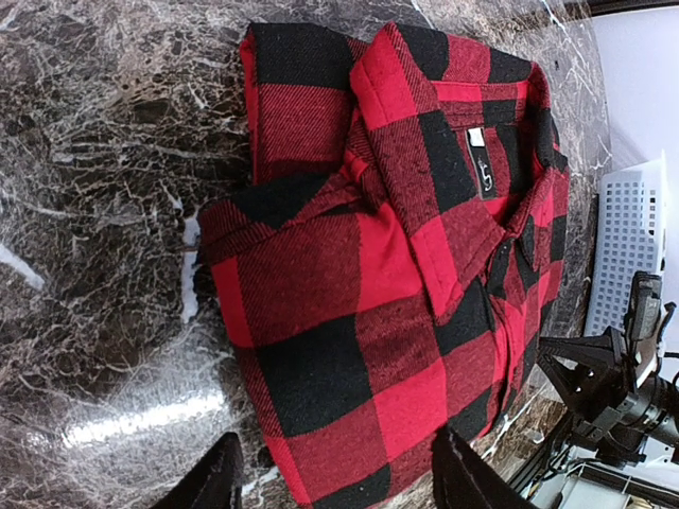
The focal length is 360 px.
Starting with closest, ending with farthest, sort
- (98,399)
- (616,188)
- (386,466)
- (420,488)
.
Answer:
(98,399)
(386,466)
(420,488)
(616,188)

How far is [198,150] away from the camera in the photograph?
12.0 centimetres

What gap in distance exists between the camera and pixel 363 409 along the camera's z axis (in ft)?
0.403

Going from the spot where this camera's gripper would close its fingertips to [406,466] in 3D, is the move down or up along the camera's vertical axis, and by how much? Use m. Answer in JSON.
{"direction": "down", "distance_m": 0.038}

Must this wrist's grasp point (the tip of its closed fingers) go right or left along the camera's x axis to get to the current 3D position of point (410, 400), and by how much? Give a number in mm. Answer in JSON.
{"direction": "right", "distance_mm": 29}

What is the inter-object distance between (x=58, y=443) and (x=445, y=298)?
0.533 feet

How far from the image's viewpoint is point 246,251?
0.102m

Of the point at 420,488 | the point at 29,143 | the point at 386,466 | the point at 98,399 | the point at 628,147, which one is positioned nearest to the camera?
the point at 29,143

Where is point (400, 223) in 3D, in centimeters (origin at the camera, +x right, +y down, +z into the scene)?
(2.5, -1.1, 12.6)

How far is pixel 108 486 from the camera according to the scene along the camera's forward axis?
0.350 ft

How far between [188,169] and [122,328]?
6.0 cm

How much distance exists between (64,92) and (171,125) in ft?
0.134

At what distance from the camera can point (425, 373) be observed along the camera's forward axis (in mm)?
141

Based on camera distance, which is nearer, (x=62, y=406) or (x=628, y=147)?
(x=62, y=406)

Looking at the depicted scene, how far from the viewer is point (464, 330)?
0.506 ft

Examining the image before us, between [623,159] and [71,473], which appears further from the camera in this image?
[623,159]

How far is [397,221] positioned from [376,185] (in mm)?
15

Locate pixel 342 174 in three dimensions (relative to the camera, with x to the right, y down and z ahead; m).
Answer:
(0.004, -0.029, 0.126)

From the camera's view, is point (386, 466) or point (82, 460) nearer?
point (82, 460)

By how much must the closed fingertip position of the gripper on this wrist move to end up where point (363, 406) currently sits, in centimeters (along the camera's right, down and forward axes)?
(0.9, 0.0, 3.1)

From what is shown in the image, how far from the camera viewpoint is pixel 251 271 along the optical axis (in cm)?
10.3

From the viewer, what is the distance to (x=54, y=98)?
87 mm

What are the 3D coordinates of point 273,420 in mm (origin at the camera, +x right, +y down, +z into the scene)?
(-18, 53, 109)

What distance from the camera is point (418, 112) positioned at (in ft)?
0.401

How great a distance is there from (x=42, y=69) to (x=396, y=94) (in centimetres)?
12.3

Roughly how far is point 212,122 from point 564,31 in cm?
47.0

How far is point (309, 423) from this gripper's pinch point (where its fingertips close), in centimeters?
2.2
